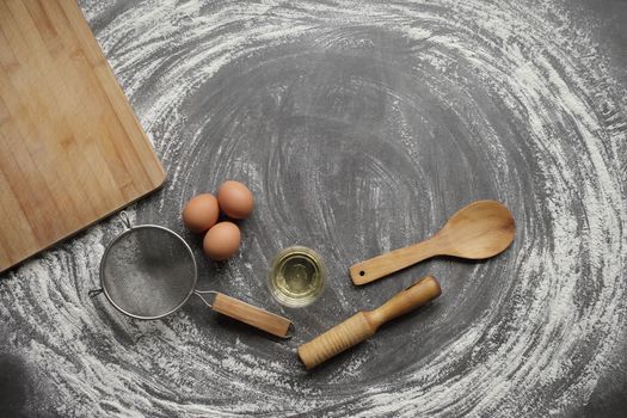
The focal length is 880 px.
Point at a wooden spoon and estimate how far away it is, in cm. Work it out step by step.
Pixel: (450, 240)
Opposite edges: (351, 276), (512, 217)
Apparent size = sqrt((512 - 351)^2 + (276 - 217)^2) = 171 px
Actual size: about 24.0 cm
Distance from the camera = focal length * actual size / apparent size = 880 * 24.0 / 171 = 123.5 cm
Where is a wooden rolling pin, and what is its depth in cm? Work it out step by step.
Pixel: (367, 323)
Opposite edges: (301, 360), (438, 283)
Apparent size = sqrt((438 - 301)^2 + (360 - 283)^2) = 157 px
Actual size: about 21.2 cm
Distance from the camera = focal length * actual size / apparent size = 880 * 21.2 / 157 = 118.8 cm
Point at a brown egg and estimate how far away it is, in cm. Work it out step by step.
Pixel: (235, 200)
Opposite edges: (222, 183), (247, 215)
Apparent size = sqrt((247 - 222)^2 + (215 - 183)^2) = 41 px
Actual size: about 5.5 cm
Distance from the camera = focal length * actual size / apparent size = 880 * 5.5 / 41 = 118.0 cm
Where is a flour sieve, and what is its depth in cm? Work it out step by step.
Pixel: (166, 280)
Opposite edges: (104, 253), (293, 330)
Apparent size = sqrt((293 - 104)^2 + (330 - 253)^2) = 204 px
Actual size: about 28.3 cm
Distance from the camera = focal length * actual size / apparent size = 880 * 28.3 / 204 = 122.1 cm
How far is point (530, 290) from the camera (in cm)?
124.4
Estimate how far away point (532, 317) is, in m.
1.242
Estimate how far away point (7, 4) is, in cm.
122.1
